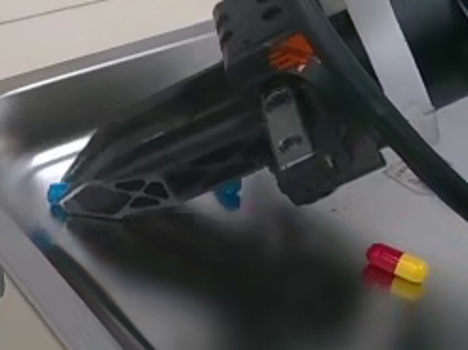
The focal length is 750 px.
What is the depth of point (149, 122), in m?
0.223
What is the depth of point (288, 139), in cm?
18.7
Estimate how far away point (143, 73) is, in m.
0.298
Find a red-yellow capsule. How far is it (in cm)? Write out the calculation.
Pixel: (387, 259)
Edge pixels: (367, 250), (427, 276)
Size in pixels = sqrt((427 - 367)^2 + (276 - 250)^2) = 65 px
Real size ≈ 1.9 cm
Depth = focal length * real size / size in pixels = 750 * 1.9 / 65 = 21.9 cm
